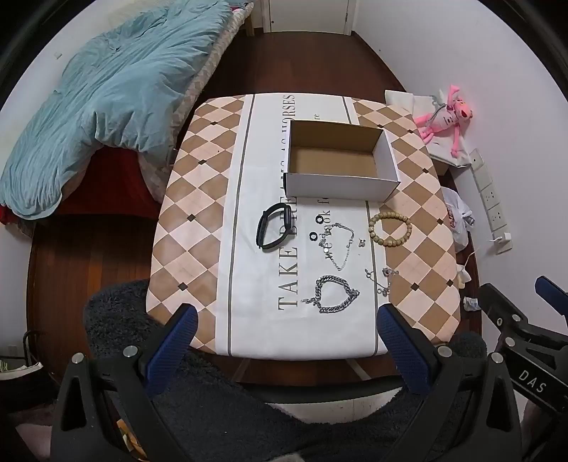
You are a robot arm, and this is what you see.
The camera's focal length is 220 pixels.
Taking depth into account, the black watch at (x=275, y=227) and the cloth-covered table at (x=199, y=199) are 152 mm apart.
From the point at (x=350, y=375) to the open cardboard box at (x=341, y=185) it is 680 mm.
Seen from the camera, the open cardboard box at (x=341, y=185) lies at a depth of 321 mm.
